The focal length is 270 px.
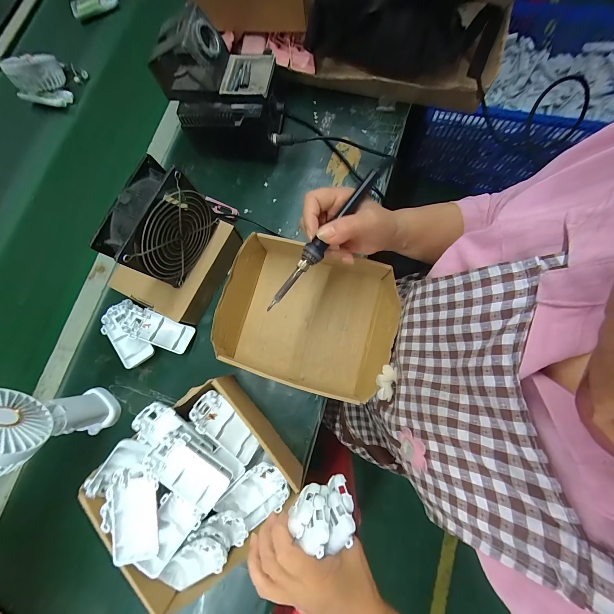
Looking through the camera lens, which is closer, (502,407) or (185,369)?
(502,407)

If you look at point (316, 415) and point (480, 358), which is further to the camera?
point (316, 415)

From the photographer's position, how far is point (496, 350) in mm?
206

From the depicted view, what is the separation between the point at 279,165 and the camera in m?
0.471

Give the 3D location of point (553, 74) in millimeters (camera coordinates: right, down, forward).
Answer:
(827, -780, 897)

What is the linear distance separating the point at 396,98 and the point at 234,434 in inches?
23.33

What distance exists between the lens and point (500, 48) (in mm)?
423

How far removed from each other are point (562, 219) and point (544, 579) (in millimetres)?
242

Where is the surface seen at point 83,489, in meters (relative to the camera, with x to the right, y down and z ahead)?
(-0.266, 0.217, 0.319)

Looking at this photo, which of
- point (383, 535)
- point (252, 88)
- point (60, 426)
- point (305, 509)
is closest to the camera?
point (305, 509)

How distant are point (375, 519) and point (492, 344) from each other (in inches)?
45.21

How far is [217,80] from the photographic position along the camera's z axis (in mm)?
377

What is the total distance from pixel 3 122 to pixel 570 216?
2.912ft

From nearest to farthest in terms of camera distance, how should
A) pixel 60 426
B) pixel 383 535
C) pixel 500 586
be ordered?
1. pixel 500 586
2. pixel 60 426
3. pixel 383 535

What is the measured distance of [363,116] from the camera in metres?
0.480

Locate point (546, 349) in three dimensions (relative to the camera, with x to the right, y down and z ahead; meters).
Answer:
(0.161, 0.028, 0.180)

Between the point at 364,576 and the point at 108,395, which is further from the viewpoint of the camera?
the point at 108,395

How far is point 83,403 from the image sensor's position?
0.366m

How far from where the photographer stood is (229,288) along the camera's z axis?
1.243ft

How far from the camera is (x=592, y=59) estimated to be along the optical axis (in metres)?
0.903

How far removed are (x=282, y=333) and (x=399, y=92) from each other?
0.449 meters

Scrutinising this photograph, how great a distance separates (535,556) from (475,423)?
3.14 inches

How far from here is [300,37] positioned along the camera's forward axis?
0.504 m
